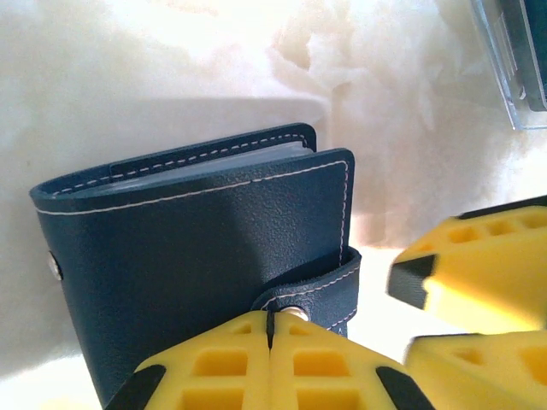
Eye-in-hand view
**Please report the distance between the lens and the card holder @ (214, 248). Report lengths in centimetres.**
7.9 centimetres

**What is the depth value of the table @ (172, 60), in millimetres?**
79 millimetres

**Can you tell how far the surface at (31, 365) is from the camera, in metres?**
0.082 metres

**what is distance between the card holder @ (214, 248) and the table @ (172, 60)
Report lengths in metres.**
0.046 metres

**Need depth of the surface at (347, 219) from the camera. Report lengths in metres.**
0.099 metres

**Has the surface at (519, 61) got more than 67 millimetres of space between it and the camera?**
yes

